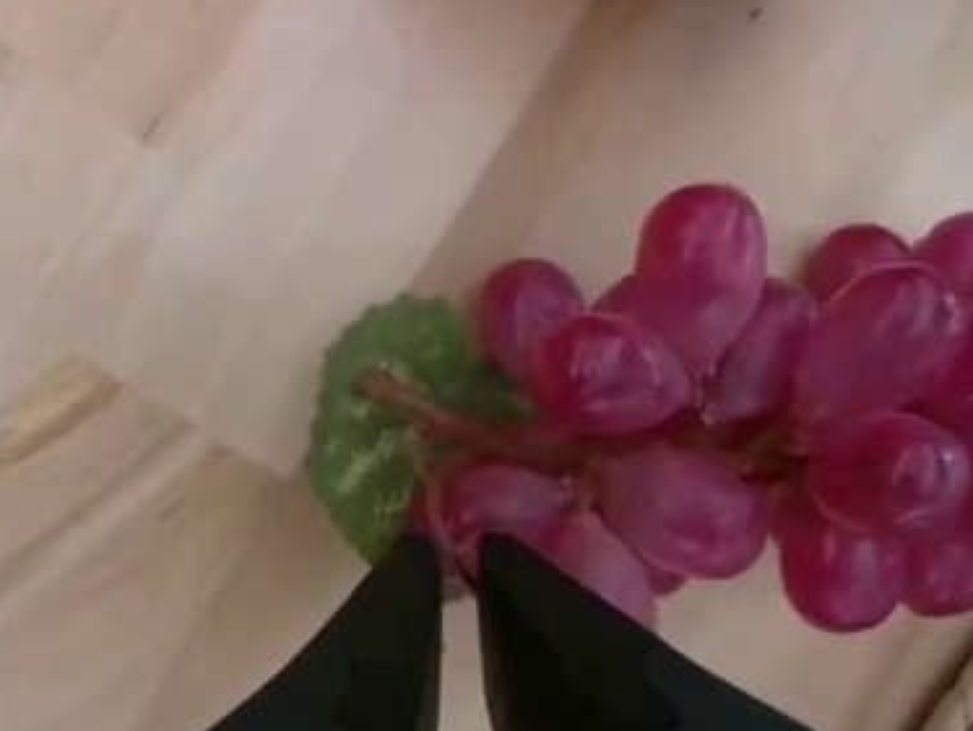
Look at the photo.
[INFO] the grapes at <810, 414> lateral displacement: right by 4.5 cm
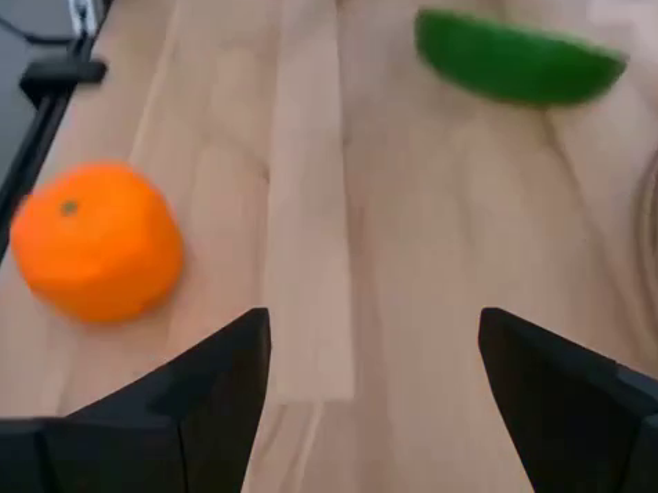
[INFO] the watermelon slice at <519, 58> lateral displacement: right by 9.7 cm
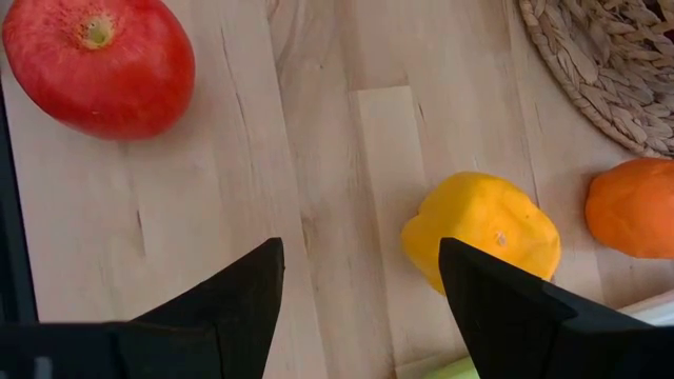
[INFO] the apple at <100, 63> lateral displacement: left by 10.8 cm
